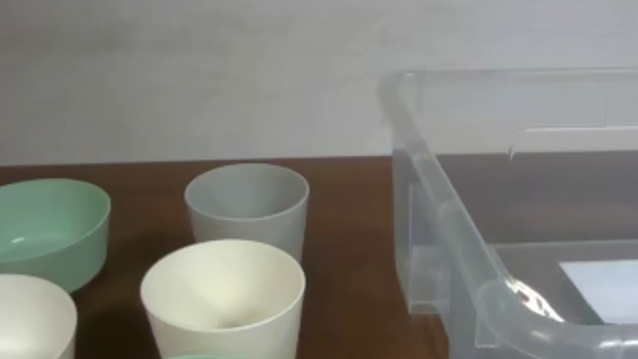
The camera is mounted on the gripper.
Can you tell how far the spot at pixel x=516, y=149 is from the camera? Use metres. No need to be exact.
Around 0.43 m.
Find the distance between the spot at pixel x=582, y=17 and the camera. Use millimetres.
Estimated at 584 mm.
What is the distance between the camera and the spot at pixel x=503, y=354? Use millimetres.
It's roughly 177 mm from the lens.
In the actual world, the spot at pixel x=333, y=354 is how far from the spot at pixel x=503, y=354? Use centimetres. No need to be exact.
That's roughly 20 cm.
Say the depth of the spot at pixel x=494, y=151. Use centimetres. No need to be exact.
Around 43 cm.
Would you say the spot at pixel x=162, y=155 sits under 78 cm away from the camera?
Yes.
